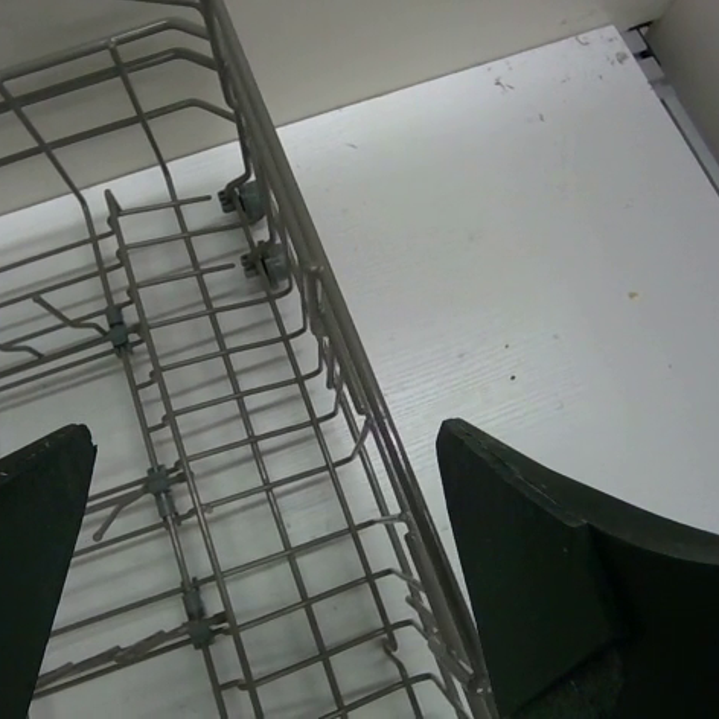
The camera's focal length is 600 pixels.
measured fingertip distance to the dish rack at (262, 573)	0.260 m.
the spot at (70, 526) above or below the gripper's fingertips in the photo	Below.
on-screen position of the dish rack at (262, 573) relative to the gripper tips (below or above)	Below.
